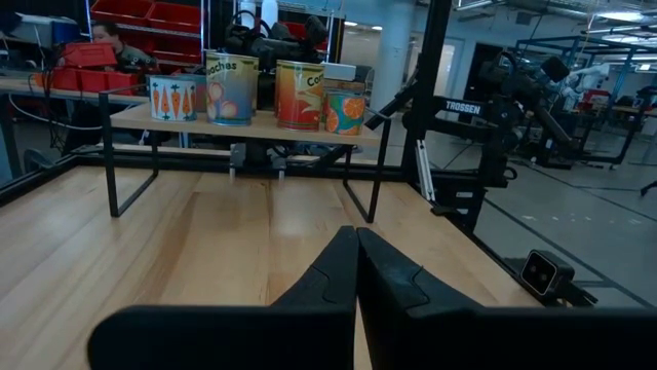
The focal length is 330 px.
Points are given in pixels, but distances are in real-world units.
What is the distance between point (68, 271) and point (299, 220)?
1.012 feet

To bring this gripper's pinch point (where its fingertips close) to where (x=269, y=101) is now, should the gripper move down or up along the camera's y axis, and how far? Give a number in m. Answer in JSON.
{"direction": "up", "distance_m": 0.197}

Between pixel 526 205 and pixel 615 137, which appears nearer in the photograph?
pixel 526 205

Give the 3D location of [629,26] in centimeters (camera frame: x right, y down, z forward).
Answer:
(410.5, -221.4, 452.7)

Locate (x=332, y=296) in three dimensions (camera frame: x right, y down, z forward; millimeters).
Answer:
(0, 20, 62)

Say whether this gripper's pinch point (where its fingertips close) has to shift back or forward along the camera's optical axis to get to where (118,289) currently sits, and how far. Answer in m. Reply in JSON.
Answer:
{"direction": "forward", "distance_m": 0.239}

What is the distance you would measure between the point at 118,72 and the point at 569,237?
11.523 feet

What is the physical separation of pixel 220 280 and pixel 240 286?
0.087ft

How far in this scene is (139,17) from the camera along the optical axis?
369.8 cm

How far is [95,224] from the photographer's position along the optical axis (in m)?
0.46

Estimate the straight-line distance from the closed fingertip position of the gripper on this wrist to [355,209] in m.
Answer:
0.53

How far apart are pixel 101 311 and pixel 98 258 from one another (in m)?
0.10

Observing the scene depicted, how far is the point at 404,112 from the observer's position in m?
0.85

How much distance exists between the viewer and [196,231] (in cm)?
48.3

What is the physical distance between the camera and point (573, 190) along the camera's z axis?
12.851ft

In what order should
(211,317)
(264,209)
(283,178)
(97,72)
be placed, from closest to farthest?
(211,317), (264,209), (283,178), (97,72)

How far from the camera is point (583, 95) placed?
15.674ft

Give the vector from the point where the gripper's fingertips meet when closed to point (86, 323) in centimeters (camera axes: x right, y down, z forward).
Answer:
(-23.4, 10.5, 19.2)

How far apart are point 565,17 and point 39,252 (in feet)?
21.31

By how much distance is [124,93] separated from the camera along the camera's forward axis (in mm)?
2054

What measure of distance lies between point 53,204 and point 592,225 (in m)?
3.77

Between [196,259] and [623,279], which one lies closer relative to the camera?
[196,259]

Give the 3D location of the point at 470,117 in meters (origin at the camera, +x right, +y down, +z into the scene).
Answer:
(0.369, -0.185, 0.874)

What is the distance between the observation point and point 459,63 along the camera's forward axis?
513.1 centimetres

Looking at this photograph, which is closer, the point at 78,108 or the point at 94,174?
the point at 94,174

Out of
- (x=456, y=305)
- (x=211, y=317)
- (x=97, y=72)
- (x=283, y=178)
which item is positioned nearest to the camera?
(x=211, y=317)

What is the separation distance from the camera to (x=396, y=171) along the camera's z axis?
33.71 inches
